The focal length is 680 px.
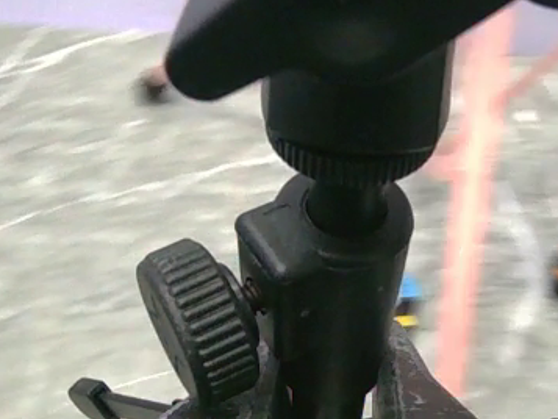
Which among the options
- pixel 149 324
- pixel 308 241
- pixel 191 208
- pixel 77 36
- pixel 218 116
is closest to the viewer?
pixel 308 241

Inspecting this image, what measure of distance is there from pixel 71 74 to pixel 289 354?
0.48 metres

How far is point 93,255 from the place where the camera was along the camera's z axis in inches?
16.28

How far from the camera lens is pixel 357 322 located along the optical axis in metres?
0.11

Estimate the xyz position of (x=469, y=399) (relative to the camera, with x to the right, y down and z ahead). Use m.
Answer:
(0.102, 0.101, 0.345)

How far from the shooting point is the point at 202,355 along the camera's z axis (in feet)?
0.33

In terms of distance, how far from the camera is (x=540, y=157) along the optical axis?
0.49m

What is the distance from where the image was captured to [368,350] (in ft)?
0.37

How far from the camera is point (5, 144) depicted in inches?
18.91

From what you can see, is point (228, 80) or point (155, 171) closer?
point (228, 80)

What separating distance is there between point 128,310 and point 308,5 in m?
0.33

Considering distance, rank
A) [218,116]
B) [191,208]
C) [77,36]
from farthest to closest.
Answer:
[77,36]
[218,116]
[191,208]

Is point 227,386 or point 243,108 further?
point 243,108

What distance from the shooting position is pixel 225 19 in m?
0.07

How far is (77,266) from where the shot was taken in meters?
0.41

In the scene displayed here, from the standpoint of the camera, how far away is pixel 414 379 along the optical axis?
0.332ft

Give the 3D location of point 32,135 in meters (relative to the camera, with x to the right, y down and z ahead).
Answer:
(-0.165, -0.050, 0.488)

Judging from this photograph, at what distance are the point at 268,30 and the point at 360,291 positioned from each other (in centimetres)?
4.3

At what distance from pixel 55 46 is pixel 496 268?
38.4 centimetres

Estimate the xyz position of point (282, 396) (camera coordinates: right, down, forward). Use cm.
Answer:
(0.1, 2.8, 10.2)

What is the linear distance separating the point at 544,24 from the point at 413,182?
0.746 feet

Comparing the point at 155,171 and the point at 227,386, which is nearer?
the point at 227,386

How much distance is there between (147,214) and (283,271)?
0.35m
